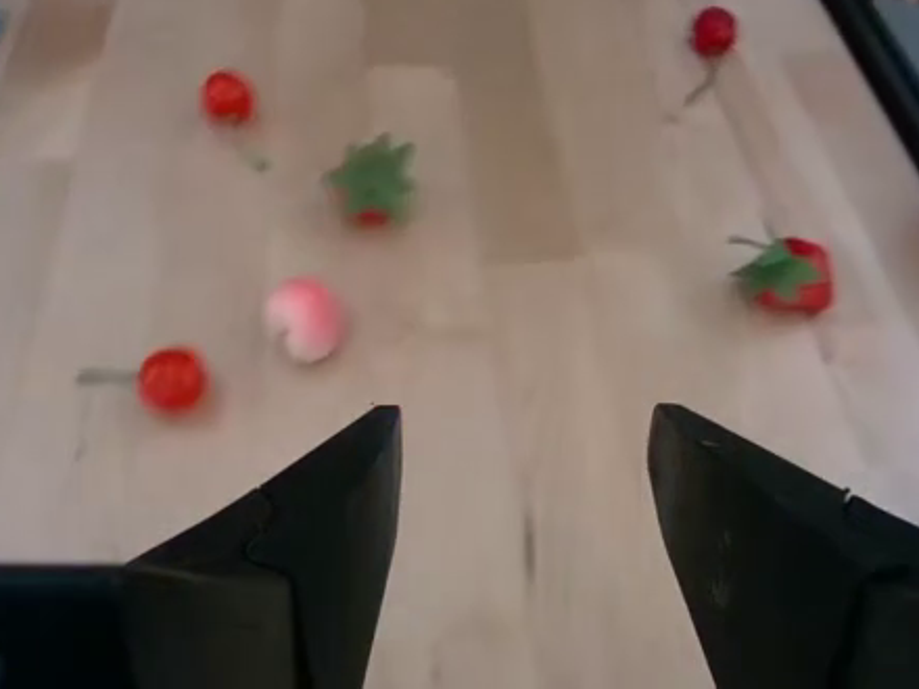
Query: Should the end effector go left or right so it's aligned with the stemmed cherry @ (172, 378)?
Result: left
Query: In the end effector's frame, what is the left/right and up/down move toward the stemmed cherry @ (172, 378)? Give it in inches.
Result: 4 to the left and 2 down
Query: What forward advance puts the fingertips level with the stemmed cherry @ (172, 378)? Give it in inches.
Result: 5
